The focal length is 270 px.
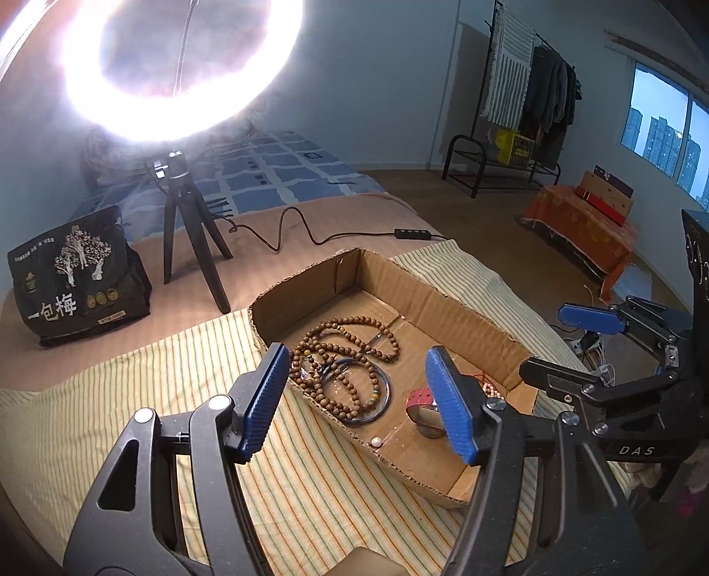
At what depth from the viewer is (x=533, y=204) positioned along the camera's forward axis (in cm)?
132.7

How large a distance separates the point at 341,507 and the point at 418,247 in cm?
40.9

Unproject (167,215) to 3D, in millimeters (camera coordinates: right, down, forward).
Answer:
(-234, -81, 275)

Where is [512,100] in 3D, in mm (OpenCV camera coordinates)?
(1142, -1299, 1408)

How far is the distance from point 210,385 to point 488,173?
2.537 meters

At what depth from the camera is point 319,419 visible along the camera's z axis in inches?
8.94

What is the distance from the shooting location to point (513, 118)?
152.0 cm

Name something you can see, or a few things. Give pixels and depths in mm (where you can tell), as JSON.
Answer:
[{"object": "dark red leather watch strap", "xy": [422, 399], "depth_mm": 199}, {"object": "single white pearl", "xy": [376, 442]}, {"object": "white pearl-like bead string", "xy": [491, 389]}, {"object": "round white ring light", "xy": [177, 66]}]

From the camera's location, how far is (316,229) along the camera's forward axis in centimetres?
48.3

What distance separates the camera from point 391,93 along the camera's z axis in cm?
149.1

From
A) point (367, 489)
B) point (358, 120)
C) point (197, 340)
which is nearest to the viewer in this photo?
point (367, 489)

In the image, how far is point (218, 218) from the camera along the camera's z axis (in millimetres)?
511

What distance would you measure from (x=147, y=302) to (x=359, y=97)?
1.667m

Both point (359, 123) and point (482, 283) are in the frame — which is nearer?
point (482, 283)

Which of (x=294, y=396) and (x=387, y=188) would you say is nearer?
(x=294, y=396)

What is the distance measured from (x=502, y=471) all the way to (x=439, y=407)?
45mm

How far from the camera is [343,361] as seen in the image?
26.7 centimetres

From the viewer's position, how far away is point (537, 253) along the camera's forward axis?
1.210m
